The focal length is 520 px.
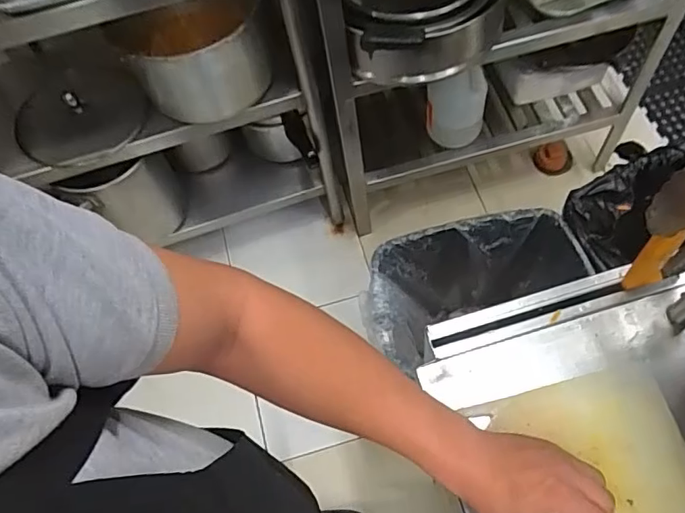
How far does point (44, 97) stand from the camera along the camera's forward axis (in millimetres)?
1329

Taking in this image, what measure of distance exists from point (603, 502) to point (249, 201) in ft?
4.05

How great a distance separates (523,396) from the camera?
19.74 inches

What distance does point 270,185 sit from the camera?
4.808ft

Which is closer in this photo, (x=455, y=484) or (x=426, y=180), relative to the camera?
(x=455, y=484)

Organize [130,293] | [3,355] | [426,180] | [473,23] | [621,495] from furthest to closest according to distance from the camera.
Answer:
[426,180] → [473,23] → [621,495] → [130,293] → [3,355]

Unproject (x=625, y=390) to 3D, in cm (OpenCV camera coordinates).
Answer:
(27.6, 13.1, 47.2)

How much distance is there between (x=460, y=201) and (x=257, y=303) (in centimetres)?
133.3

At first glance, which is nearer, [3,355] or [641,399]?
[3,355]

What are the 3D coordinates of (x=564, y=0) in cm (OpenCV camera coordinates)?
(51.0, -57.1, 122.6)

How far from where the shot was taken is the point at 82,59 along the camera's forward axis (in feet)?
3.87

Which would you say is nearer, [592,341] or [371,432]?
[371,432]

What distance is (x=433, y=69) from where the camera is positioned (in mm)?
1066

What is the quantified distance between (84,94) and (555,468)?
126.0 cm

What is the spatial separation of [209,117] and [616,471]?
3.256ft

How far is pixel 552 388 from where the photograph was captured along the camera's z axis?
49.9 centimetres

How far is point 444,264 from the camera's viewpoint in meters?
1.13

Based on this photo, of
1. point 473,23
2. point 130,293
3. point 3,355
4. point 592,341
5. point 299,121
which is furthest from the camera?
point 299,121

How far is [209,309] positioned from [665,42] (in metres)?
1.32

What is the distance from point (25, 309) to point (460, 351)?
42.6 cm

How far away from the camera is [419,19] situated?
103.2 cm

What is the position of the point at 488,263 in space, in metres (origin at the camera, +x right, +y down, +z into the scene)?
(0.306, 0.019, 1.060)

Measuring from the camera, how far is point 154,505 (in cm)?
24.9
